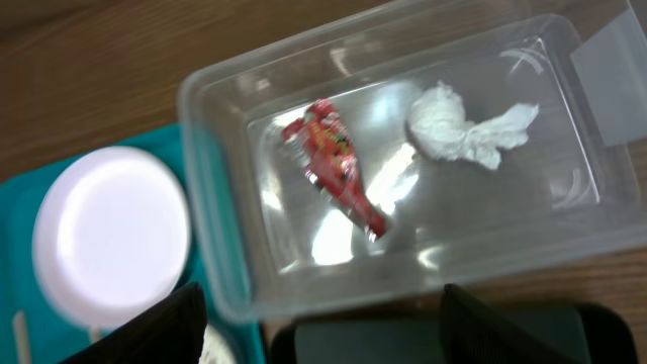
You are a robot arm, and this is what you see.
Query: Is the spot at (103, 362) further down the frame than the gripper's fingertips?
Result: Yes.
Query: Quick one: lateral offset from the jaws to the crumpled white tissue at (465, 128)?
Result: Right: 11.9 centimeters.
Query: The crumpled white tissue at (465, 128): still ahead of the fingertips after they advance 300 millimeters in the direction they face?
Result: No.
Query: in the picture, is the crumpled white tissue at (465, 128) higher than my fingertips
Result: Yes.
